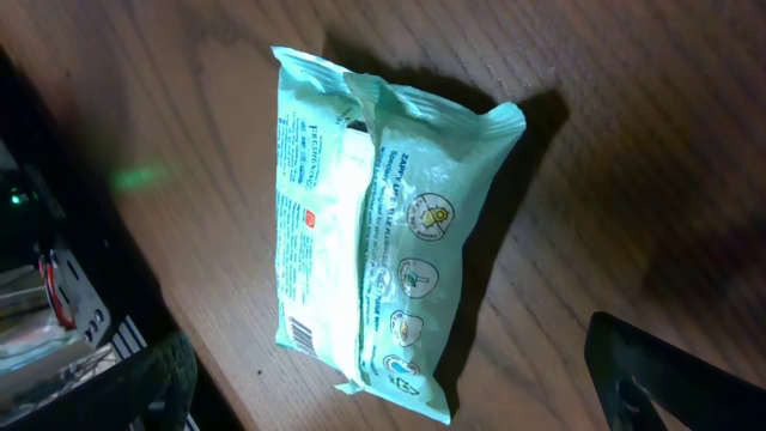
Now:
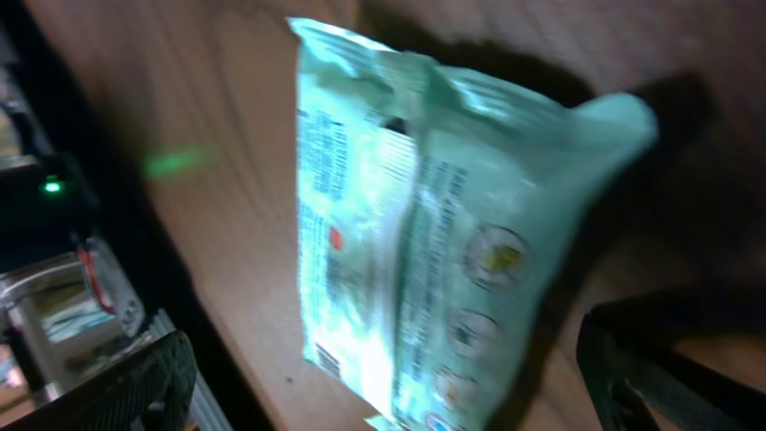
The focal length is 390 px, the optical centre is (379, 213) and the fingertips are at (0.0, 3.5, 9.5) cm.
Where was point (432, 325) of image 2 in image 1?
[388, 277]
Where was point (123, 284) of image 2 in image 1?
[88, 293]
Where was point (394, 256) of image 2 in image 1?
[358, 225]
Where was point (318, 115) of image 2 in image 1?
[297, 121]
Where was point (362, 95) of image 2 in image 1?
[331, 105]
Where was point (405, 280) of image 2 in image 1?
[366, 244]
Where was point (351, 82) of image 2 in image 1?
[322, 95]
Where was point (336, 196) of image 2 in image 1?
[312, 184]
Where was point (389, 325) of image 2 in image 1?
[355, 286]
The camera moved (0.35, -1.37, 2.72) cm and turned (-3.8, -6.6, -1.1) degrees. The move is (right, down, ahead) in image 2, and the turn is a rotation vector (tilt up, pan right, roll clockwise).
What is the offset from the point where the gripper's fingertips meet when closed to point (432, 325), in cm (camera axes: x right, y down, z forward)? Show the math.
Same point in image 1: (388, 277)
Lens distortion: small
With the camera's turn undone = (388, 277) rotated by (3.8, 6.6, 1.1) degrees = (432, 252)
Parallax in y = 252 - 325 = -73 px
Pixels from centre = 252 - 213 = 39 px
Depth = (focal length × move down - pixels from centre × move ahead) / parallax = (390 × (-1.37) - 39 × 2.72) / (-73) = (-534.3 - 106.08) / (-73) = -640.38 / (-73) = 8.8 cm
Right of the camera = (x - centre x) × depth / focal length = (432 - 379) × 8.8 / 390 = 1.2 cm
Down from the camera = (y - centre y) × depth / focal length = (325 - 213) × 8.8 / 390 = 2.5 cm
Offset = (right, down, depth) - fingertips = (1.2, 2.5, 8.8) - (0.0, 3.5, 9.5) = (1.2, -1.0, -0.7) cm
Between the fingers? maybe
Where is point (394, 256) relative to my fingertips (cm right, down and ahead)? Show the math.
Same point in image 1: (358, 225)
Lens distortion: small
With the camera's turn undone = (358, 225) rotated by (3.8, 6.6, 1.1) degrees = (403, 199)
Parallax in y = 199 - 256 = -57 px
Pixels from centre = 199 - 213 = -14 px
Depth = (focal length × move down - pixels from centre × move ahead) / parallax = (390 × (-1.37) - (-14) × 2.72) / (-57) = (-534.3 - (-38.08)) / (-57) = -496.22 / (-57) = 8.7 cm
Right of the camera = (x - centre x) × depth / focal length = (394 - 379) × 8.7 / 390 = 0.3 cm
Down from the camera = (y - centre y) × depth / focal length = (256 - 213) × 8.7 / 390 = 1.0 cm
Offset = (right, down, depth) - fingertips = (0.3, 1.0, 8.7) - (0.0, 3.5, 9.5) = (0.3, -2.5, -0.8) cm
Between the fingers? no
